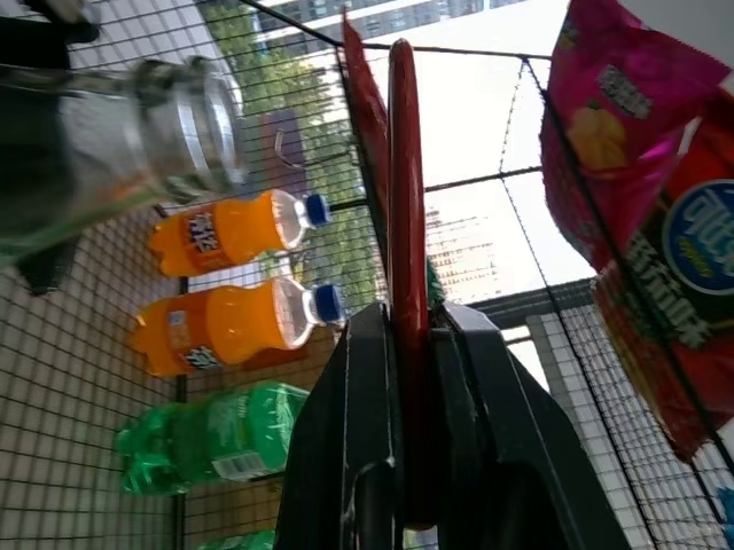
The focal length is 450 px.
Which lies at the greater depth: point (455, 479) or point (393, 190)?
point (393, 190)
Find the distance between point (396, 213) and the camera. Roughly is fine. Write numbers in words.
eight centimetres
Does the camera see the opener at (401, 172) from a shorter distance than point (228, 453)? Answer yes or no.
yes
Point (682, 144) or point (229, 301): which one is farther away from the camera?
point (229, 301)
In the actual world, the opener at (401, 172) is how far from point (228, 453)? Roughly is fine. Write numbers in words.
twenty-six centimetres
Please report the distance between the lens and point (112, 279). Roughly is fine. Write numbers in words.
thirty-three centimetres
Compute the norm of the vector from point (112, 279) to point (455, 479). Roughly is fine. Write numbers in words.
thirty-four centimetres
